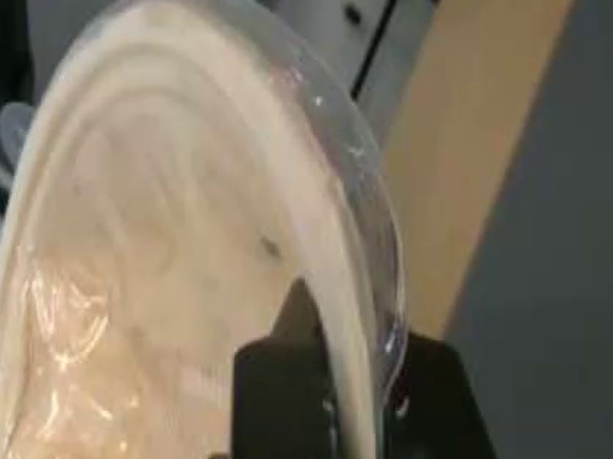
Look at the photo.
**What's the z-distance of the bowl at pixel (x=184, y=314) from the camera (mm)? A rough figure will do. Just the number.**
175

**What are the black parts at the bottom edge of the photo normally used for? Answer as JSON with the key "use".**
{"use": "gripping and holding objects"}

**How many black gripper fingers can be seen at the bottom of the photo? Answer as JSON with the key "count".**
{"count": 2}

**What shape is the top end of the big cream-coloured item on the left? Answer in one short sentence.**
Its top end is rounded, like the end of an oval.

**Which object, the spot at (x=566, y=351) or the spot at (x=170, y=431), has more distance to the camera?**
spot at (x=566, y=351)

